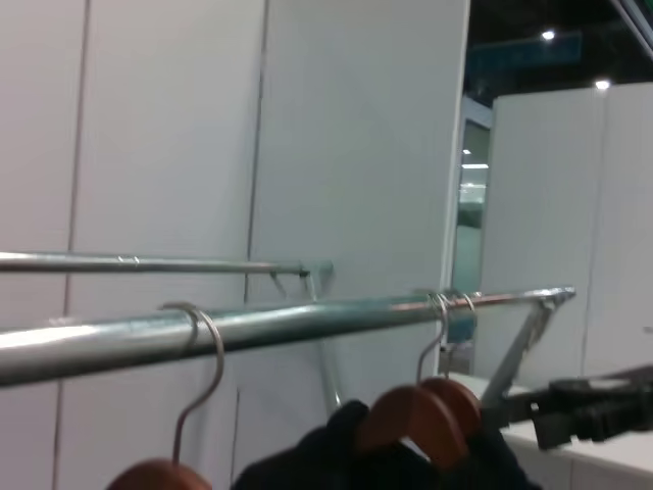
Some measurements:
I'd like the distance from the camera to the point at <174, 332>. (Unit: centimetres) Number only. 29.5
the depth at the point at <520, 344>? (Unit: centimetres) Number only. 82.0
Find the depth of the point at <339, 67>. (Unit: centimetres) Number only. 105.1
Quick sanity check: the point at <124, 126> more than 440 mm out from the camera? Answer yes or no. Yes
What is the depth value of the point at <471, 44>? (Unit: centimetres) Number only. 538.3
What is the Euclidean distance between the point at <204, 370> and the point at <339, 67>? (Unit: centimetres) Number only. 59.7
